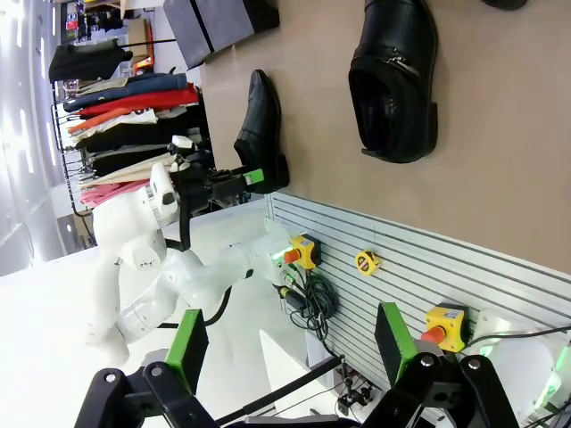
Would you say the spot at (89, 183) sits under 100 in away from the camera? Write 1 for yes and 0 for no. 1
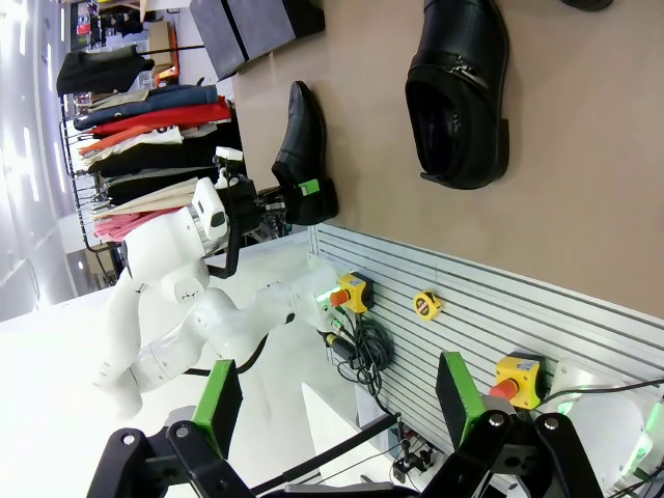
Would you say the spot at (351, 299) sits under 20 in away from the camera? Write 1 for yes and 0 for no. 0
